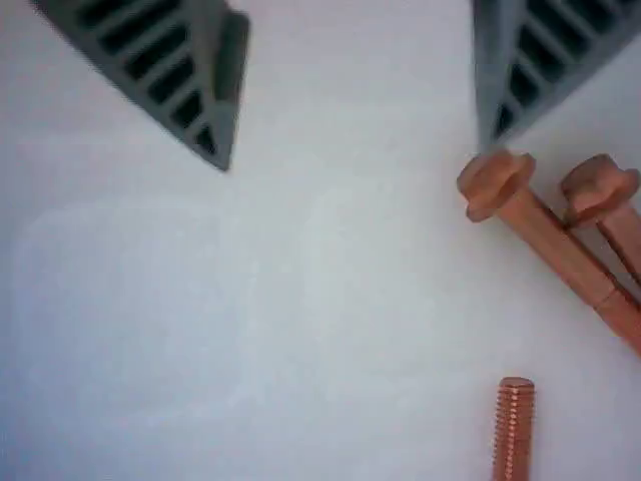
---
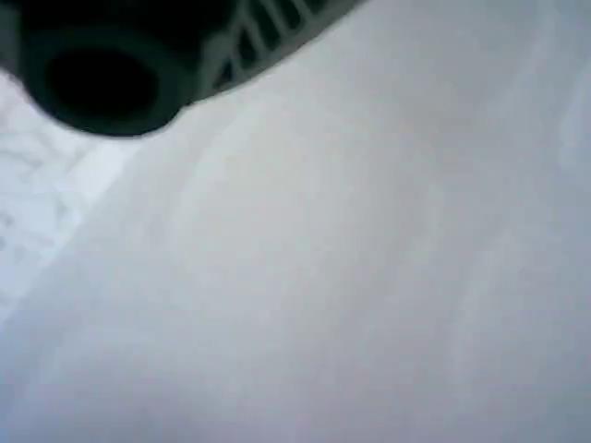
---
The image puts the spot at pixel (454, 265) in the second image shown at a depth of 23.0cm.
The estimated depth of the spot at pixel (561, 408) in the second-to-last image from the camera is 21.2cm.
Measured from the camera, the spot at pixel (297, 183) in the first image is 23.1cm away.
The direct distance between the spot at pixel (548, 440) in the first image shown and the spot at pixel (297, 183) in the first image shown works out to 16.9cm.
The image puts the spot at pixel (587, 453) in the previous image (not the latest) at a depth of 21.0cm.
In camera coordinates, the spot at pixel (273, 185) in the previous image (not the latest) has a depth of 23.2cm.
